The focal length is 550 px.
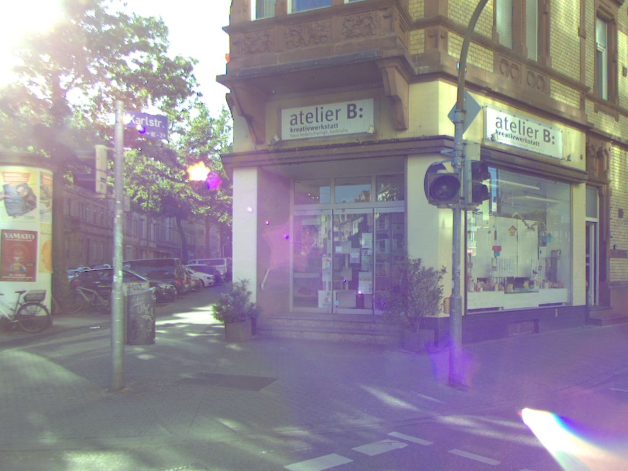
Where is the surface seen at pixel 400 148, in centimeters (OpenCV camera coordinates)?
(148, -142, 940)

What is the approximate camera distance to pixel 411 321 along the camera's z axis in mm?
9326

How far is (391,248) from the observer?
36.4ft

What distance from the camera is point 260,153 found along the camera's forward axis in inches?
409

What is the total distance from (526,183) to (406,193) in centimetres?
554

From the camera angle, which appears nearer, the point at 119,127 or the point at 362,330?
the point at 119,127

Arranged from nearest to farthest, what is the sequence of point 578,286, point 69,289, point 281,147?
point 281,147, point 578,286, point 69,289

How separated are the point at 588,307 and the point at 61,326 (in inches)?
499

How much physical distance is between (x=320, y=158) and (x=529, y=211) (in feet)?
20.1

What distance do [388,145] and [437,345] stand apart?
3.38 m

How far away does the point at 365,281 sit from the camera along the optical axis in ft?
36.6

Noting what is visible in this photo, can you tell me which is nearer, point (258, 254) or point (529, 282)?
point (258, 254)

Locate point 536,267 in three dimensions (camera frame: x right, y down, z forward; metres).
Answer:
(4.85, 0.68, 11.88)

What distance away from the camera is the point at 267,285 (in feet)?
35.4

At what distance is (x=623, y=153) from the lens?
14.4 meters

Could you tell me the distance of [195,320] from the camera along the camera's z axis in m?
13.4

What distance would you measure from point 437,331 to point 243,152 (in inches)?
190

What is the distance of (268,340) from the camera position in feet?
31.6

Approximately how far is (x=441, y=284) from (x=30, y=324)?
375 inches

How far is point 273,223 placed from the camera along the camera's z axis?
11.1 metres

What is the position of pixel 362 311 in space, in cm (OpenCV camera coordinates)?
(99, 148, 1102)

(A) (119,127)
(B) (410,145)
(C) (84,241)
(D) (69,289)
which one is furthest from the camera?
(C) (84,241)

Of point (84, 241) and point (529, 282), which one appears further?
point (84, 241)
